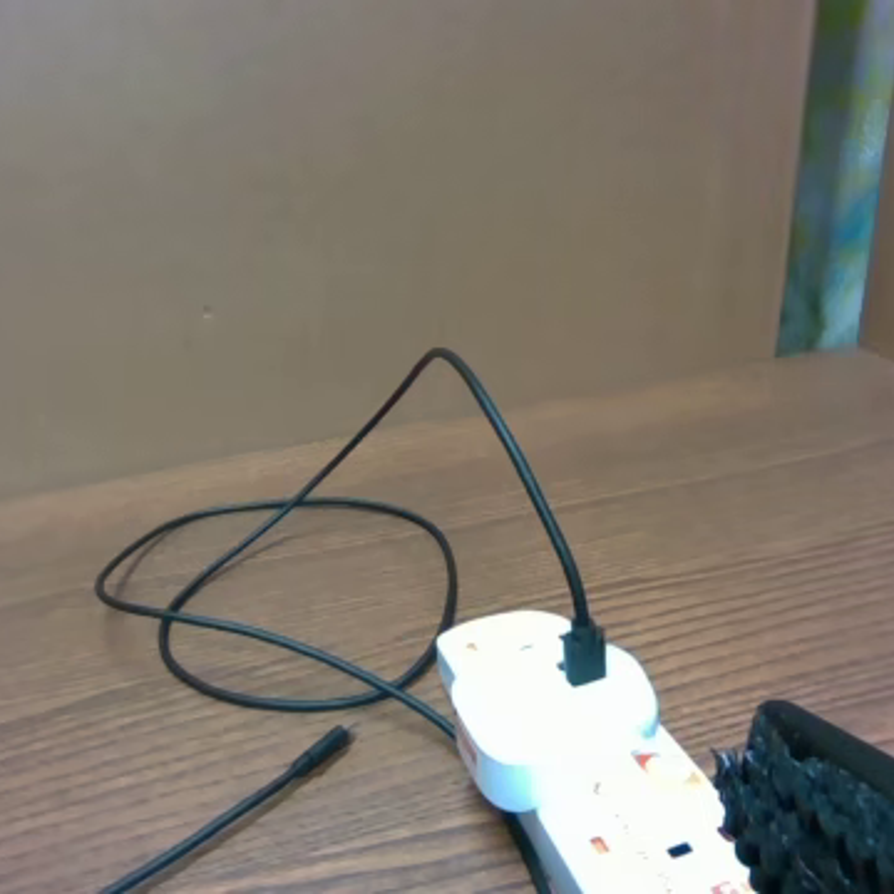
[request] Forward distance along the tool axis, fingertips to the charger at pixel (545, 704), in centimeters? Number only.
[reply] 14.1
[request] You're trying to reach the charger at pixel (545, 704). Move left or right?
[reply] right
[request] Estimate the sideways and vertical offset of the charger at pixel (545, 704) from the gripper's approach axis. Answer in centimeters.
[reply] 6.4 to the right and 12.3 down
